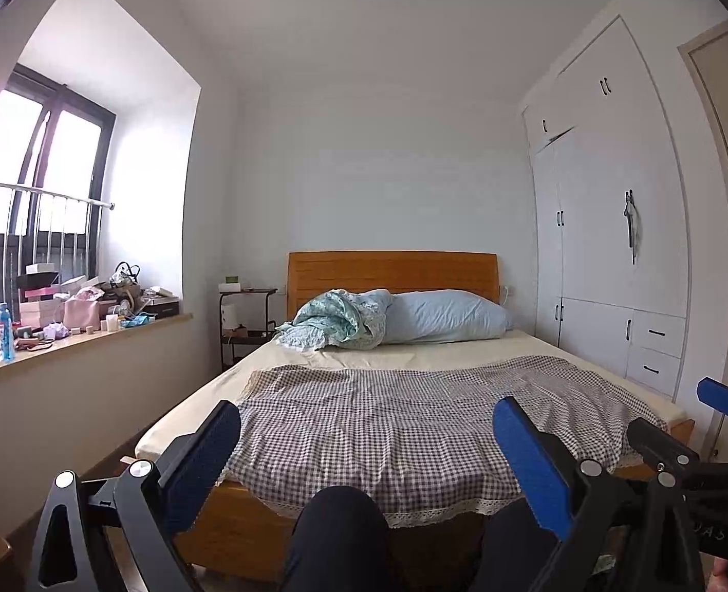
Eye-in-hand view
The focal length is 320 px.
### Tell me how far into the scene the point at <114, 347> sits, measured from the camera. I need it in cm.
117.4 cm

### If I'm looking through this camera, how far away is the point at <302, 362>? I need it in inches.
57.2 in

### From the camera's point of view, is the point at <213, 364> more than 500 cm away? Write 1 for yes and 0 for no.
0

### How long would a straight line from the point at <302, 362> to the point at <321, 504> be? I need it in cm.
106.4 cm

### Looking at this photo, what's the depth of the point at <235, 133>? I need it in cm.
251.8 cm

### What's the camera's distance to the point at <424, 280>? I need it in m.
2.498 m

